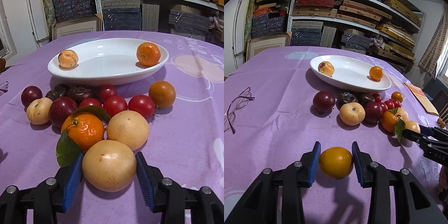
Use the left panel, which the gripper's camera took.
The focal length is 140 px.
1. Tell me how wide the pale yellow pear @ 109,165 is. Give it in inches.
About 1.8 in.
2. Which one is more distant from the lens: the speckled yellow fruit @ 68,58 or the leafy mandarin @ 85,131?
I think the speckled yellow fruit.
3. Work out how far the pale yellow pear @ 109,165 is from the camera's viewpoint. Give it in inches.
It's 3.9 in away.
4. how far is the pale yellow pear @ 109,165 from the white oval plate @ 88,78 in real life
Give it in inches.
About 5.1 in, straight-line.
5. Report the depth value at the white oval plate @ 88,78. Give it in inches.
About 7.2 in.
